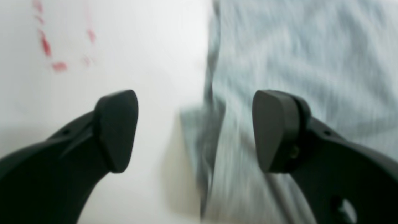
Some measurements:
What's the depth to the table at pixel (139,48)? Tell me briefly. 281mm.
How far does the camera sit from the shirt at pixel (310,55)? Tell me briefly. Estimated at 244mm.
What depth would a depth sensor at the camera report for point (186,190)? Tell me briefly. Looks like 248mm.
